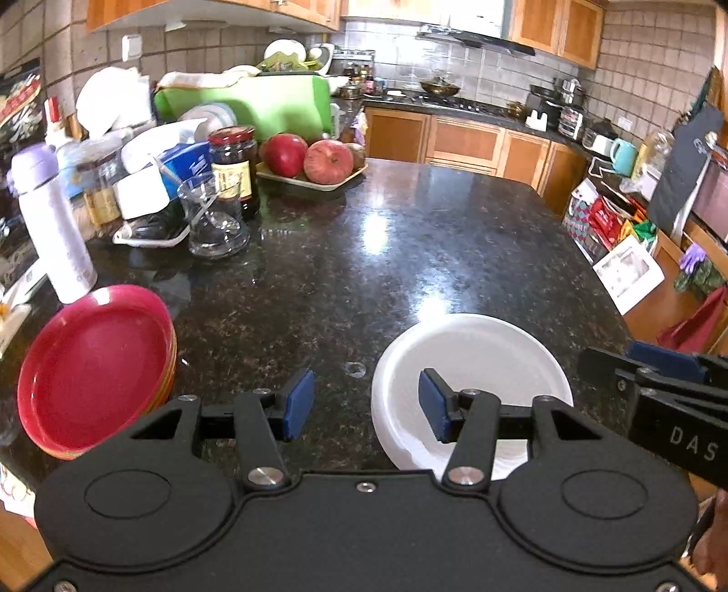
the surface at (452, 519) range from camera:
0.048 m.
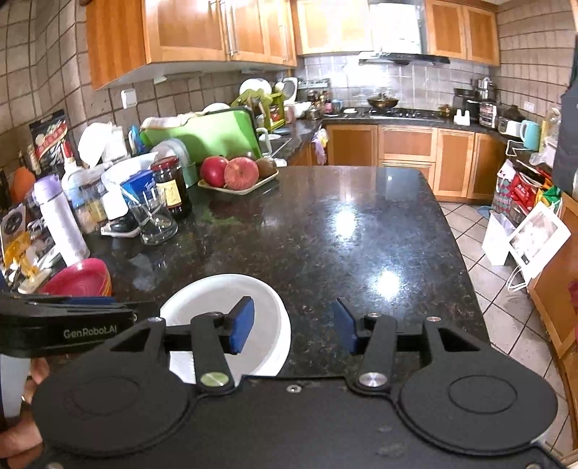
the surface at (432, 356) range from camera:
0.061 m.
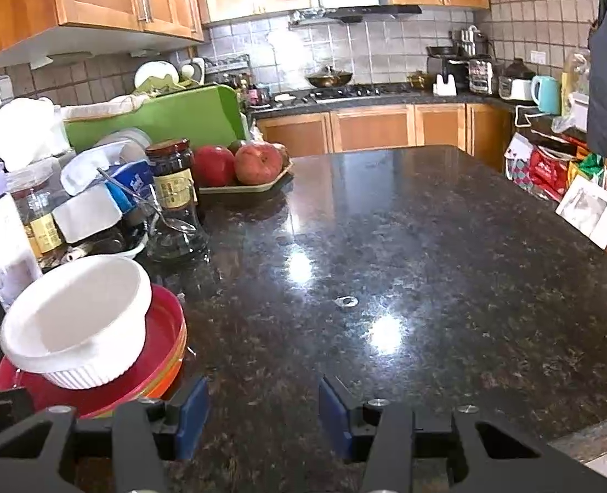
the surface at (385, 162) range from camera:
0.773 m.
